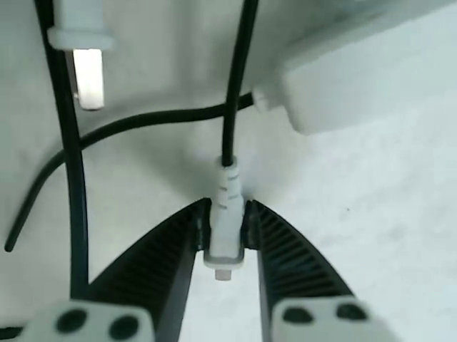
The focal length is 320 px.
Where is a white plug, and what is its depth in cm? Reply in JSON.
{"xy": [224, 256], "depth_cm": 11.6}
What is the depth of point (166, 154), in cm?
11.7
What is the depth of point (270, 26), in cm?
9.4
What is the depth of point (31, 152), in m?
0.12
